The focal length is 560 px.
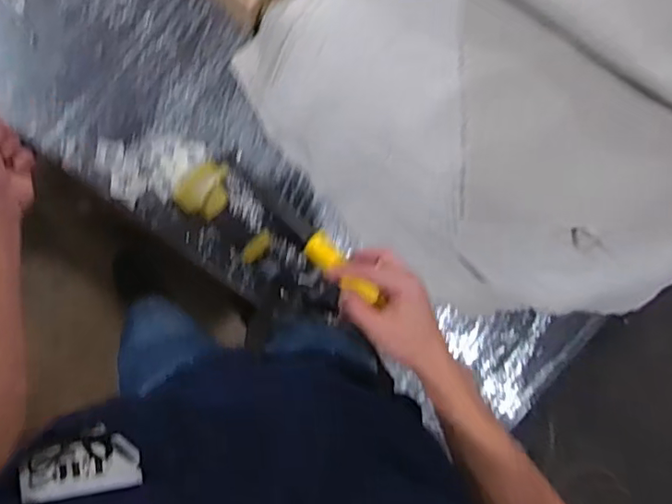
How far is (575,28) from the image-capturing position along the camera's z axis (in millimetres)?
700

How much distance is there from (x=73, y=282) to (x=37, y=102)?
2.103 feet

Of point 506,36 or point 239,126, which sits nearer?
point 506,36

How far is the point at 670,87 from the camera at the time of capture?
2.316 feet

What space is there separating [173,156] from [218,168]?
8.4 cm

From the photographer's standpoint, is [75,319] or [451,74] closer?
[451,74]

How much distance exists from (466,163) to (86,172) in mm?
581

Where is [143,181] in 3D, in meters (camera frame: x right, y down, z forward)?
(-0.316, -0.116, 0.868)

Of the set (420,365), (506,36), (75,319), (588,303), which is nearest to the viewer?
(420,365)

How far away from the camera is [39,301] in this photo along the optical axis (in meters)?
1.293

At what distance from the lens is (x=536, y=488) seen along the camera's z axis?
19.77 inches

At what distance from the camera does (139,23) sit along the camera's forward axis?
844 mm

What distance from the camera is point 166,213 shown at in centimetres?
88.5

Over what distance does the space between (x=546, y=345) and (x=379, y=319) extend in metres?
0.526

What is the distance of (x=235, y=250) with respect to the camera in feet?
2.961

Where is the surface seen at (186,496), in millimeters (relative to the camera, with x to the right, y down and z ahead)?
(-71, 113, 258)

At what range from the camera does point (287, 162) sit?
88.7 cm

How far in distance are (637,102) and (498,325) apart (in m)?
0.405

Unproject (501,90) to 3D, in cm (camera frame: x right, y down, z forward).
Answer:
(19.5, -19.8, 71.1)

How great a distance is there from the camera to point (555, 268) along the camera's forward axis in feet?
2.631

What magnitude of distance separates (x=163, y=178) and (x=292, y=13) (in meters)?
0.329

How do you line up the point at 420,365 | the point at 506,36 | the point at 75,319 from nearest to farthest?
the point at 420,365 < the point at 506,36 < the point at 75,319

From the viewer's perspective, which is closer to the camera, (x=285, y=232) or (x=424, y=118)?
(x=424, y=118)
